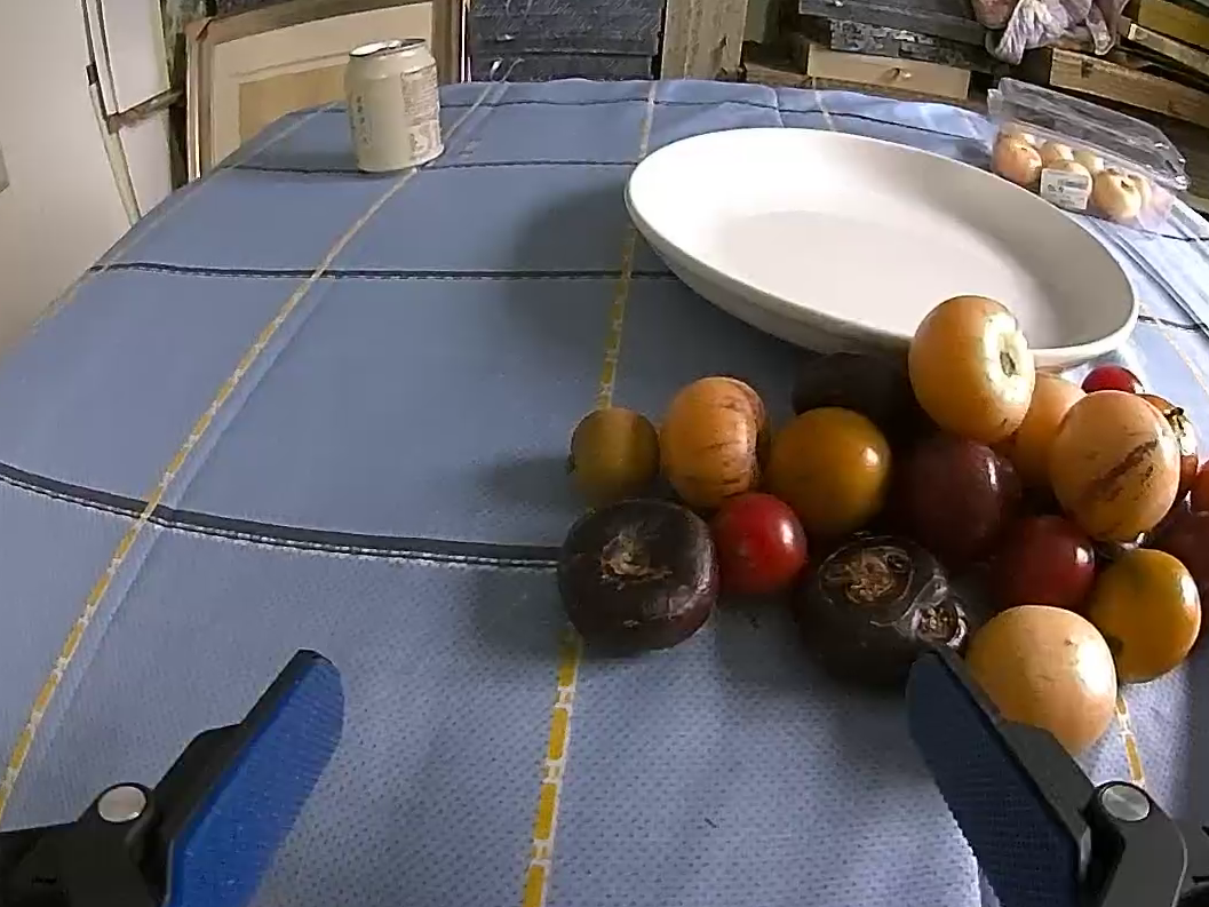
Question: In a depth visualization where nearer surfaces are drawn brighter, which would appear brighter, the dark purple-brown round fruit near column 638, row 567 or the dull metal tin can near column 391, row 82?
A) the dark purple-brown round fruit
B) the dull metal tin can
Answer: A

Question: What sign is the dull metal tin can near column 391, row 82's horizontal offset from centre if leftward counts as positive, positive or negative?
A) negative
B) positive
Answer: B

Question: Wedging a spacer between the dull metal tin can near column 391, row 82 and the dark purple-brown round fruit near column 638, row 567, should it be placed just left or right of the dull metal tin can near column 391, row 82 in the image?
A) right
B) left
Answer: A

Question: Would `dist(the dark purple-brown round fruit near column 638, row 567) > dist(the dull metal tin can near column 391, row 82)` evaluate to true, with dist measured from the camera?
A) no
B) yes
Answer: A

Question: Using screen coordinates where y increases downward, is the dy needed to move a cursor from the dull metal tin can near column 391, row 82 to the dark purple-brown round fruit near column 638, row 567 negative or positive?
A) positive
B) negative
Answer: A

